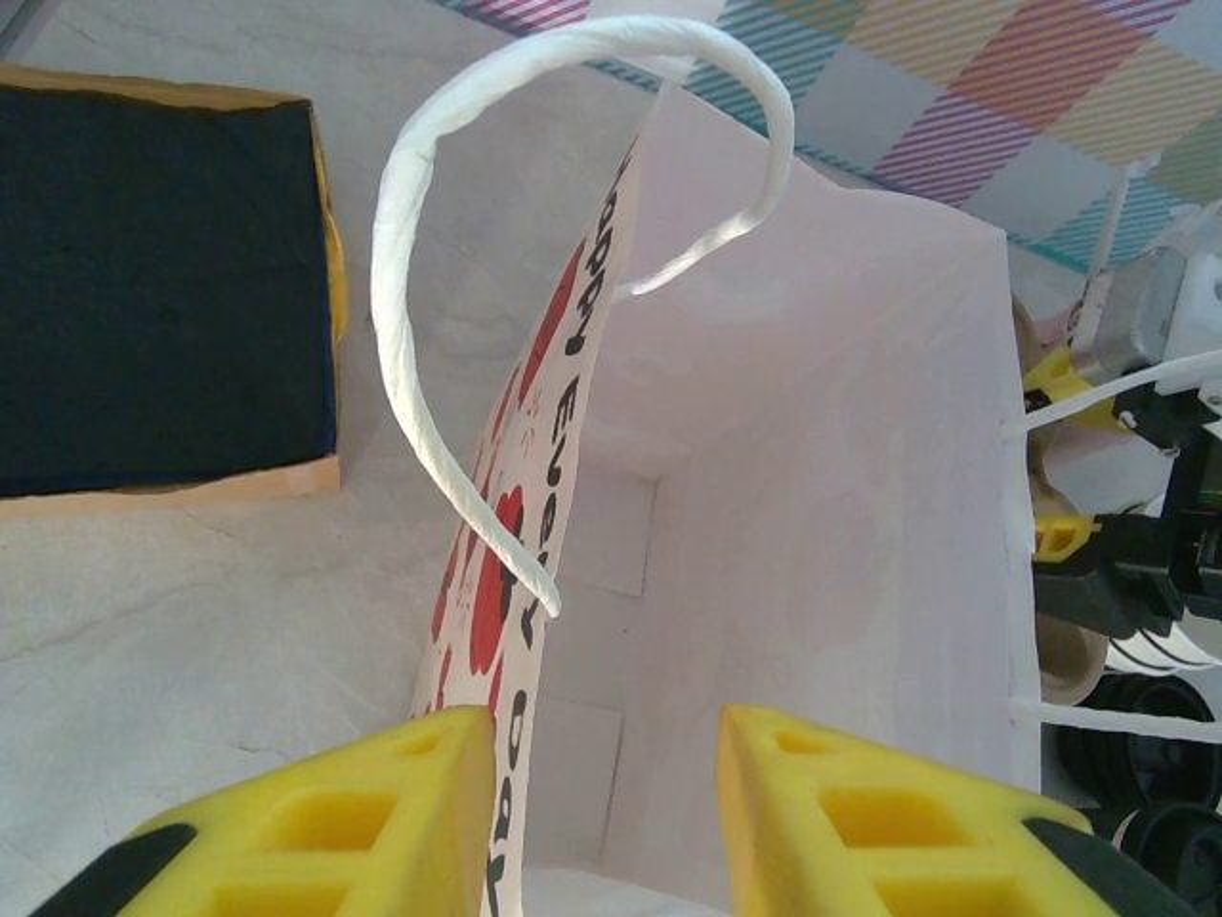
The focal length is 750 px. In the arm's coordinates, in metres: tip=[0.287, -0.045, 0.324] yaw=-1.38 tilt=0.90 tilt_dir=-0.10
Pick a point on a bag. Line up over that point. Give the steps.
Bag: at (804, 511)
Spot straight below the gripper: (392, 766)
Error right in the picture ~ 0.127 m
Error up in the picture ~ 0.087 m
Picture right, in the arm's axes = (cos(yaw), sin(yaw)) = (cos(-1.38), sin(-1.38)) = (0.190, -0.982)
Picture up, in the arm's axes = (-sin(yaw), cos(yaw)) = (0.982, 0.190)
Move = error right * picture right + error up * picture up = 0.127 * (0.190, -0.982) + 0.087 * (0.982, 0.190) = (0.110, -0.108) m
New position = tip + move = (0.287, -0.045) + (0.110, -0.108) = (0.397, -0.153) m
Length of the move = sqrt(0.110**2 + (-0.108)**2) = 0.154 m
Lined up before moving (within 0.02 m)? 0.154 >= 0.02, so no
